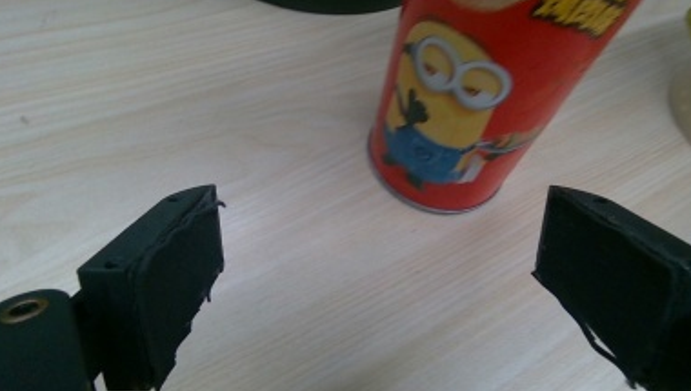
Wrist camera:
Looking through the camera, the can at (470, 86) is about 127 mm away.
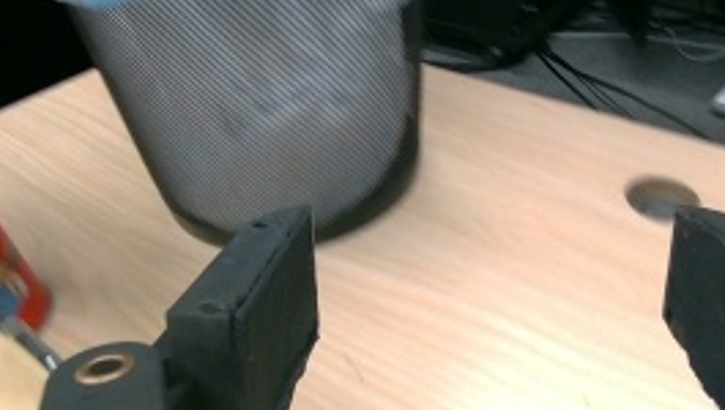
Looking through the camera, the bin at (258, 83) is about 319 mm away.
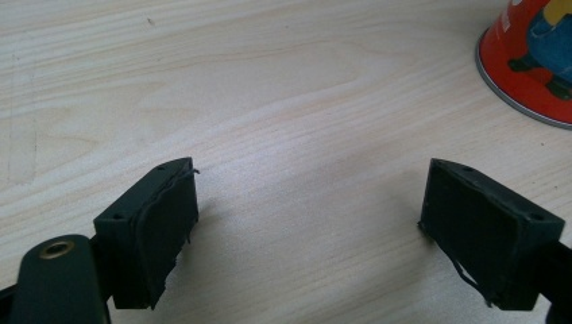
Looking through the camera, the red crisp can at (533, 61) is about 113 mm away.
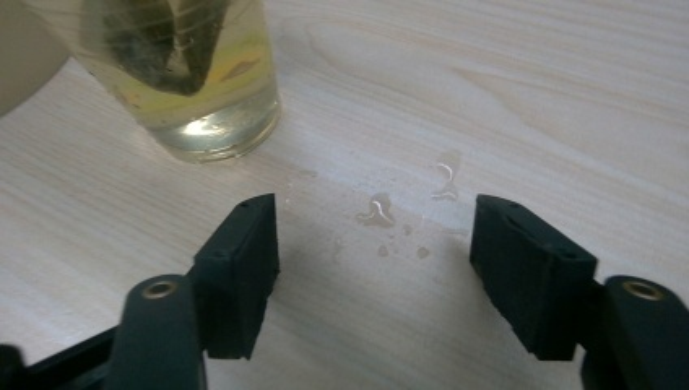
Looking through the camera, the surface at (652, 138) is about 129 mm away.
